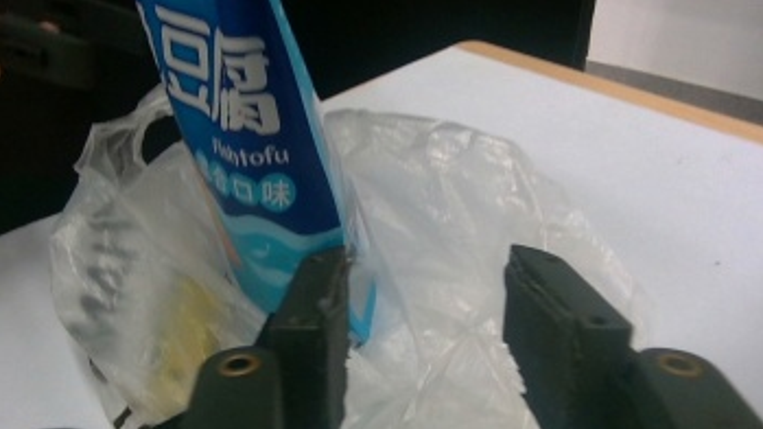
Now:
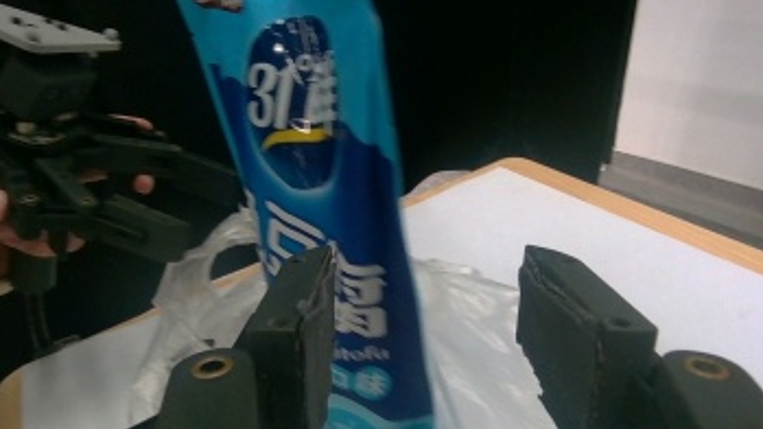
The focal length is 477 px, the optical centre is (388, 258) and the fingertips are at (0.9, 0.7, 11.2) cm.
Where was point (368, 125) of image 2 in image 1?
out of view
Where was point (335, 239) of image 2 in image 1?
[217, 24]
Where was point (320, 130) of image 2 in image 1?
out of view
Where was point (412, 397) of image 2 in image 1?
[319, 207]
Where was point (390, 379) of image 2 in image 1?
[293, 186]
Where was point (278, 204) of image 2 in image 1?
[165, 5]
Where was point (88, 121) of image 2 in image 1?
out of view
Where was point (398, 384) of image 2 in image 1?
[303, 191]
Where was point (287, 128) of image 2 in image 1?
out of view
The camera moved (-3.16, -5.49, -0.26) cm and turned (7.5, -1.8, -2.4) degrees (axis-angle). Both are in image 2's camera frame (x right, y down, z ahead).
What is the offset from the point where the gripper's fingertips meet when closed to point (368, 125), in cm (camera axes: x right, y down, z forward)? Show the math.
Match in image 1: out of view, so can't triangulate
Depth ≈ 14.9 cm
Right of the camera = (x − centre x) × depth ÷ focal length = (368 − 388) × 14.9 ÷ 477 = -0.6 cm
Down from the camera = (y − centre y) × depth ÷ focal length = (125 − 258) × 14.9 ÷ 477 = -4.2 cm
Offset = (right, down, depth) − fingertips = (-0.6, -4.2, 14.9) − (0.9, 0.7, 11.2) = (-1.5, -4.9, 3.7) cm
Between the fingers? no
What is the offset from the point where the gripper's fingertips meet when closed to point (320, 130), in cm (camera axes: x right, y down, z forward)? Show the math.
Match in image 1: out of view, so can't triangulate
Depth ≈ 16.4 cm
Right of the camera = (x − centre x) × depth ÷ focal length = (320 − 388) × 16.4 ÷ 477 = -2.3 cm
Down from the camera = (y − centre y) × depth ÷ focal length = (130 − 258) × 16.4 ÷ 477 = -4.4 cm
Offset = (right, down, depth) − fingertips = (-2.3, -4.4, 16.4) − (0.9, 0.7, 11.2) = (-3.2, -5.1, 5.2) cm
Between the fingers? no
